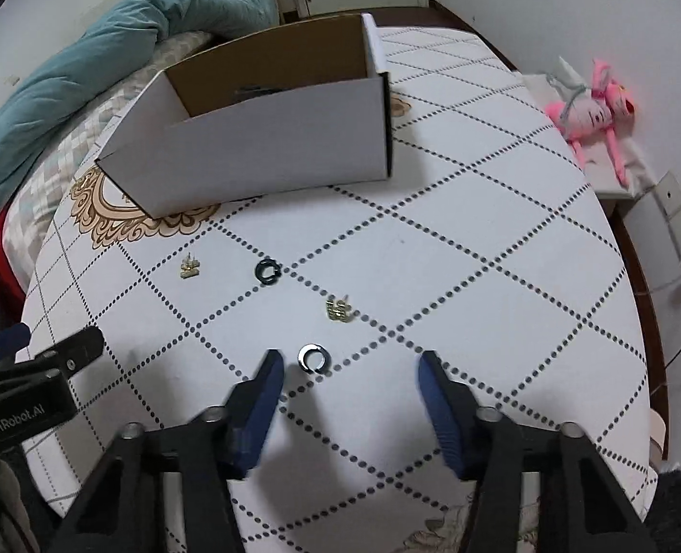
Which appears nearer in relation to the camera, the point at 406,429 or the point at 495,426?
the point at 495,426

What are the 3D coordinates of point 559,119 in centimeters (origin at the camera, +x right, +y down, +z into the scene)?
(48.3, -35.4, 45.6)

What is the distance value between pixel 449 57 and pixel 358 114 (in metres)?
0.21

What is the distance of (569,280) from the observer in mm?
126

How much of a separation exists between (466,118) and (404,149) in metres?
0.06

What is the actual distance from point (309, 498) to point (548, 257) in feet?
0.56

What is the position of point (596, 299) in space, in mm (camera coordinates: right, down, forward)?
(141, 12, 118)

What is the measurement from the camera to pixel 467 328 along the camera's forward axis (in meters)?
0.13

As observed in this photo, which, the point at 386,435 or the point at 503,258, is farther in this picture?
the point at 503,258

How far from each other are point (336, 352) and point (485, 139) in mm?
172

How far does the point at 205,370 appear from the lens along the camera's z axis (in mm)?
138

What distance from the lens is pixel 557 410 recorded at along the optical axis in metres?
0.10

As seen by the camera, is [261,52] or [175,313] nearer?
[175,313]

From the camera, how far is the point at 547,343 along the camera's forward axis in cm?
11.7

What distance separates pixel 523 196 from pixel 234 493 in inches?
9.11

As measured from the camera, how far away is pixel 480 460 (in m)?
0.06

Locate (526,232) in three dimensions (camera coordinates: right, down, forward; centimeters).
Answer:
(10.4, -2.5, 14.2)

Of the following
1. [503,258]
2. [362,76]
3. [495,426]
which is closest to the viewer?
[495,426]

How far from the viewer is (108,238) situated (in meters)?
0.20

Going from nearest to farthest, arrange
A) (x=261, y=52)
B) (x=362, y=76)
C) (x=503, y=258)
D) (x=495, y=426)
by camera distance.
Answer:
(x=495, y=426) → (x=503, y=258) → (x=261, y=52) → (x=362, y=76)

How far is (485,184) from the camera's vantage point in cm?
15.8

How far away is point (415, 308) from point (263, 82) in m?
0.22

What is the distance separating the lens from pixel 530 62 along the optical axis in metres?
0.70
